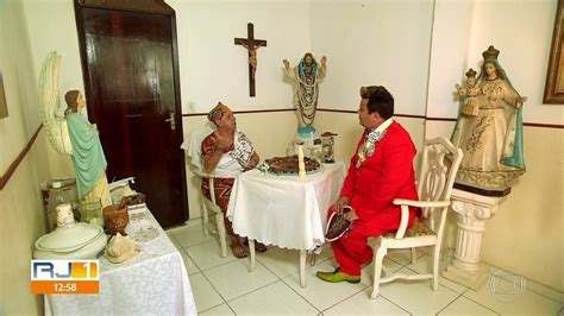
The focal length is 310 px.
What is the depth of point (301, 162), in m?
1.824
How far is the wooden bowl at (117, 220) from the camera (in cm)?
122.6
